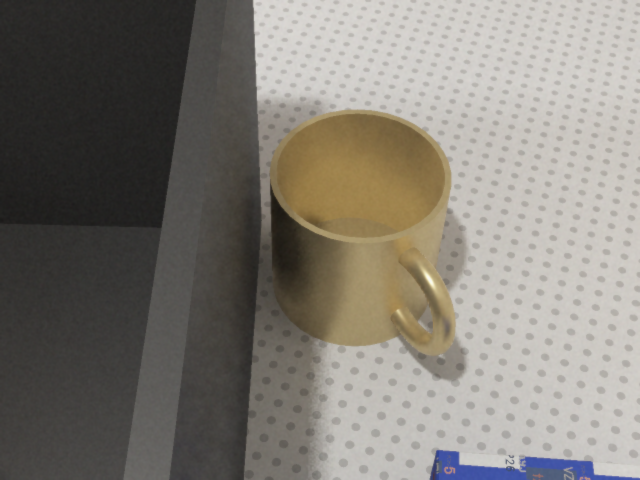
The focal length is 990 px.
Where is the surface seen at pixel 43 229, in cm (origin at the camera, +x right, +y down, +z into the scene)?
(-14.6, -0.6, 52.1)

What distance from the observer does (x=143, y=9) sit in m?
0.41

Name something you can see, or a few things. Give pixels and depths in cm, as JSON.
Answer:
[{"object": "mug", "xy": [361, 198], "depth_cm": 51.7}]

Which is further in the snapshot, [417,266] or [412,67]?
[412,67]

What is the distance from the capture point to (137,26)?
420 mm

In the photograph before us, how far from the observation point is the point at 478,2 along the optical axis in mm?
655

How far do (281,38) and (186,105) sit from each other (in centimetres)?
36.9

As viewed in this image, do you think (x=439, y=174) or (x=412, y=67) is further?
(x=412, y=67)

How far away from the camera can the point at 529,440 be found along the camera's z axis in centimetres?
45.3

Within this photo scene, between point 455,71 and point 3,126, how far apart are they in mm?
279

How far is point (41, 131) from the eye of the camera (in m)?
0.47

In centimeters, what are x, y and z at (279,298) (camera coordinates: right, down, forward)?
(-2.0, 2.9, 49.2)

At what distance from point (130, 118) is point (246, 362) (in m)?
0.13

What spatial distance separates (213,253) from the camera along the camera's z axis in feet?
0.92

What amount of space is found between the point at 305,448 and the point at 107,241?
6.17 inches

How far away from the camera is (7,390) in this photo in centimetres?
46.0

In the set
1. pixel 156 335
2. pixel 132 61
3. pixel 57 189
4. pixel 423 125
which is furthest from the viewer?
pixel 423 125

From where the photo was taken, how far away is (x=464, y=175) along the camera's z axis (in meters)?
0.56
